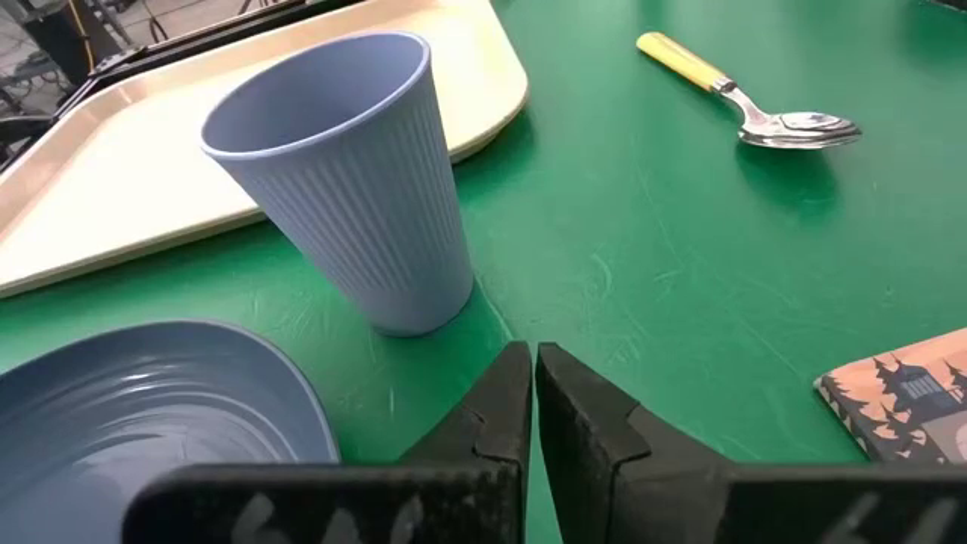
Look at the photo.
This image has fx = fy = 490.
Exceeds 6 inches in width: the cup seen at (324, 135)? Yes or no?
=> no
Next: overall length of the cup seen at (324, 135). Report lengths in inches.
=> 4.0
